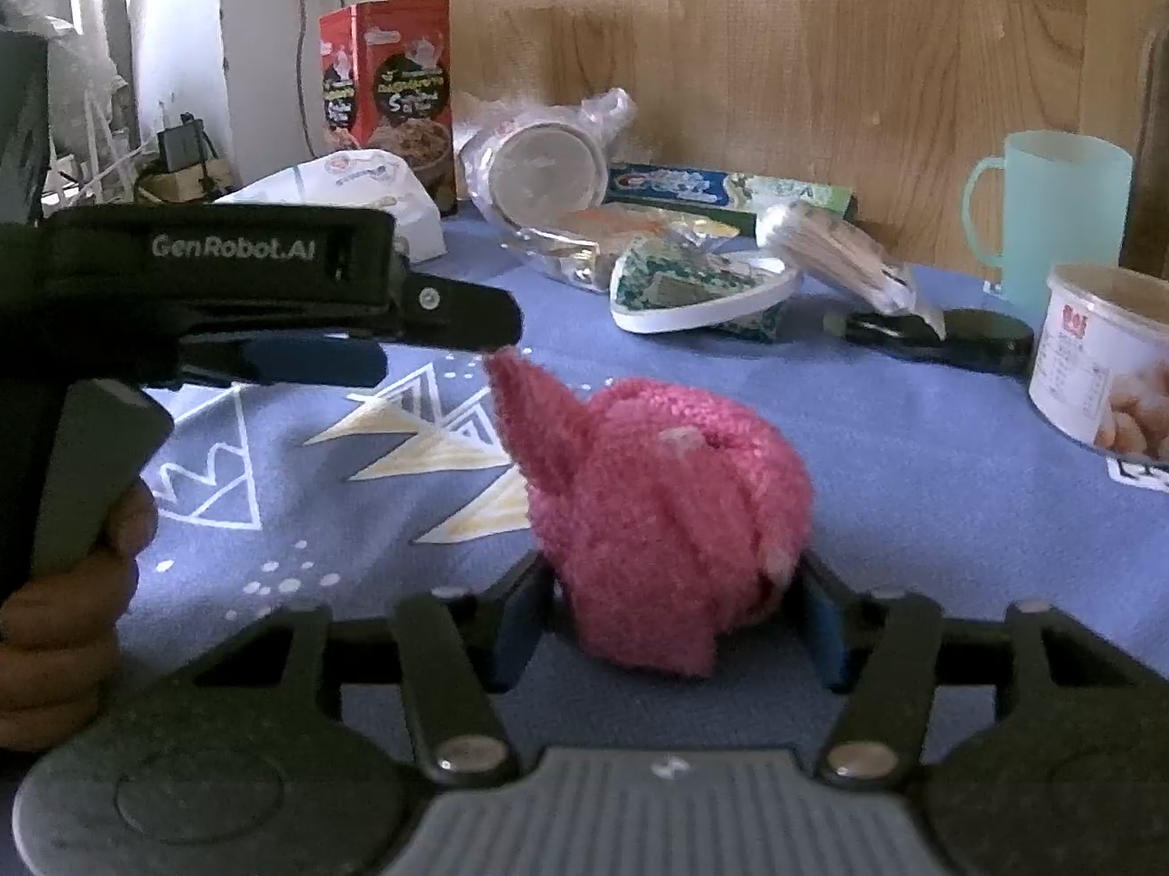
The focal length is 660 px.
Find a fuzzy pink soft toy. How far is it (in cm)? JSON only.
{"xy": [668, 513], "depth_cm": 11.8}
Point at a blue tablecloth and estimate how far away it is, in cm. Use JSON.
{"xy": [952, 477], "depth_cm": 19.8}
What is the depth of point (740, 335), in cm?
28.7
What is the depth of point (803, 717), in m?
0.128
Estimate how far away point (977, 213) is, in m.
0.382
